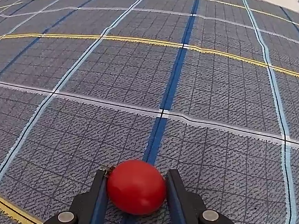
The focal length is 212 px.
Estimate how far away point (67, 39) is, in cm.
26.5
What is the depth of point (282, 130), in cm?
14.8
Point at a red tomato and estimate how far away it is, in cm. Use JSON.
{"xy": [136, 187], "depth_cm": 10.6}
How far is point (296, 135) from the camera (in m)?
0.144
